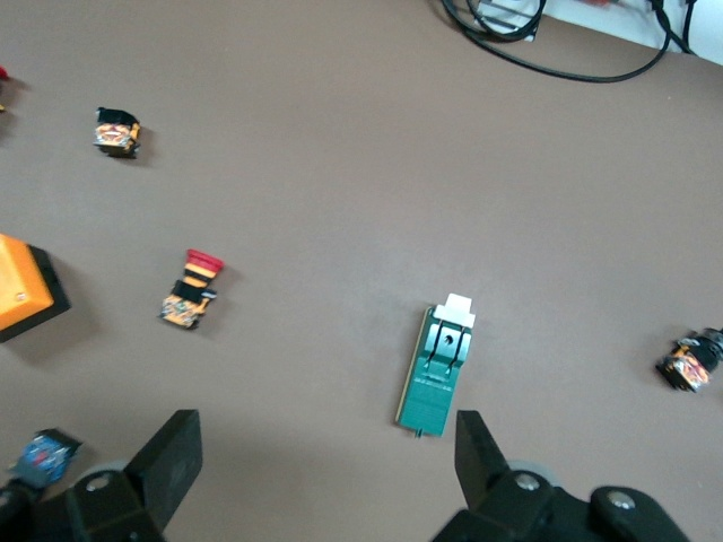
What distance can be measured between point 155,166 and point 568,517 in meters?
0.500

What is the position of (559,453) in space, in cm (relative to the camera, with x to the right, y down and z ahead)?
(20.0, 18.2, 44.6)

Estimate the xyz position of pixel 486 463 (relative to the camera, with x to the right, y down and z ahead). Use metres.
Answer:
(0.033, 0.050, 0.117)

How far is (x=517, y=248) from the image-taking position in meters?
0.483

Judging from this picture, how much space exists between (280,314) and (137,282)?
0.503 feet

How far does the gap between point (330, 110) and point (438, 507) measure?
44.0 centimetres

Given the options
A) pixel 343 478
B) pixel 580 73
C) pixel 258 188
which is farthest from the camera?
pixel 580 73

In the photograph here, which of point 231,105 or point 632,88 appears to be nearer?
point 231,105

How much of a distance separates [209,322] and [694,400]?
51.8cm

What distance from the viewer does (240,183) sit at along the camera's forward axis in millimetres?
479

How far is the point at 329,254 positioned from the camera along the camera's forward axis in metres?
0.471

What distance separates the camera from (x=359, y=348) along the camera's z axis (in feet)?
1.492

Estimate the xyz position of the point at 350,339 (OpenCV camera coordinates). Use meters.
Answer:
(-0.015, 0.066, 0.456)

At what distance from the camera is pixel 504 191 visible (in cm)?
49.5

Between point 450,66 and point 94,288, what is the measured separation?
0.469 m

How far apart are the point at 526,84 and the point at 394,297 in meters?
0.305

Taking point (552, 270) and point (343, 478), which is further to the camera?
point (552, 270)

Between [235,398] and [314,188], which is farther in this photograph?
[314,188]

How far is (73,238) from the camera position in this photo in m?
0.458

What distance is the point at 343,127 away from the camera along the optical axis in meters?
0.498

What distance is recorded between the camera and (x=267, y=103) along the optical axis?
1.634ft

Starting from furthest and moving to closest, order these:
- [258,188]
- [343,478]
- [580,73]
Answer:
[580,73] > [258,188] > [343,478]

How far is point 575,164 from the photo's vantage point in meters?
0.505
